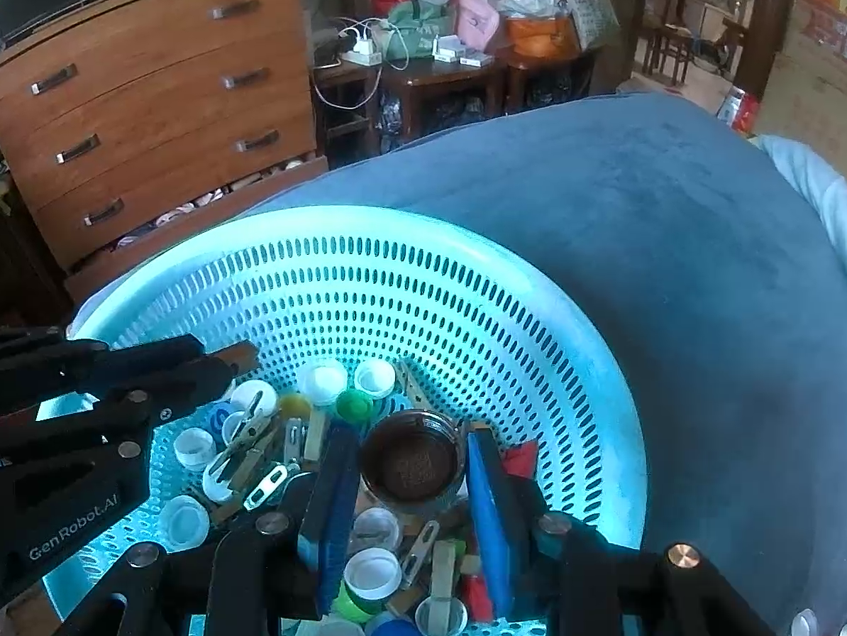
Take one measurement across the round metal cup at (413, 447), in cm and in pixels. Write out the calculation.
True span ≈ 3.0 cm
Endpoints: (403, 512), (420, 409)
Span in the image = √((420 - 403)² + (512 - 409)²) = 104 px
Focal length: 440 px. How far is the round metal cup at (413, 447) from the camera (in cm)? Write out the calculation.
Distance from the camera = focal length × true span / span in the image = 440 × 3.0 / 104 = 12.7 cm
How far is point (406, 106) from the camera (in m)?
1.155
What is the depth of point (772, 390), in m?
0.353
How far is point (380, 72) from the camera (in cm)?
111.6
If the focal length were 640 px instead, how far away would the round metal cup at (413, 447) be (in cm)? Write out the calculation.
Distance from the camera = focal length × true span / span in the image = 640 × 3.0 / 104 = 18.5 cm
